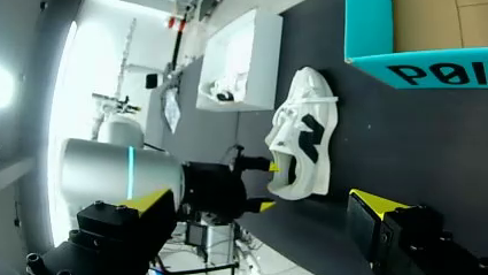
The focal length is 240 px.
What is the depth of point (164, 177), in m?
0.306
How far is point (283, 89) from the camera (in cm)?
67.1
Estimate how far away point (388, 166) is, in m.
0.383
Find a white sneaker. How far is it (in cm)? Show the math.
Position in the image: (304, 121)
Opposite edges: (292, 199), (309, 67)
Span in pixels = sqrt((309 - 292)^2 + (199 - 67)^2) = 133 px
Actual span: about 27.3 cm
Distance from the camera = focal length * actual span / span in pixels = 240 * 27.3 / 133 = 49.3 cm
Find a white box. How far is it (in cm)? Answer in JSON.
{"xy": [231, 50], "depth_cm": 97.4}
